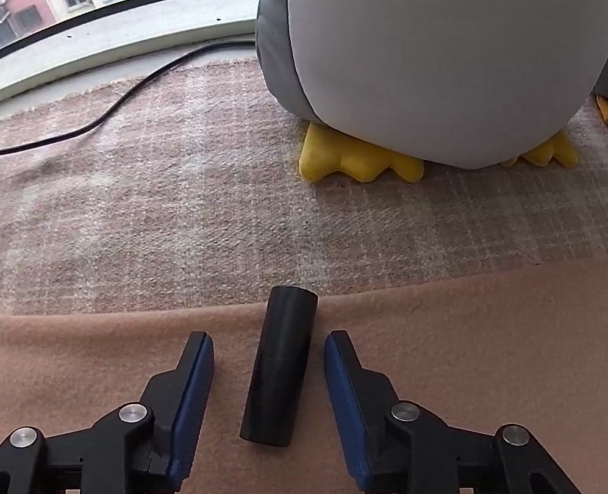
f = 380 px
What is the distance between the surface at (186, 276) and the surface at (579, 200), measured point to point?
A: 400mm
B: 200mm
B: 200mm
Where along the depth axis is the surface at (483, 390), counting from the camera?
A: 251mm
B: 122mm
B: 122mm
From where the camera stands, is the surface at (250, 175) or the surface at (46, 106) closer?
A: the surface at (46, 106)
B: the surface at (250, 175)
B: the surface at (250, 175)
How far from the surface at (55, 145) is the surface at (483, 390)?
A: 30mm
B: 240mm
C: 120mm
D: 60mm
B: 240mm
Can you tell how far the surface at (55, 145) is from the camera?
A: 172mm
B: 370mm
A: 172mm
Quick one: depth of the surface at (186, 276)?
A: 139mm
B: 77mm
A: 139mm
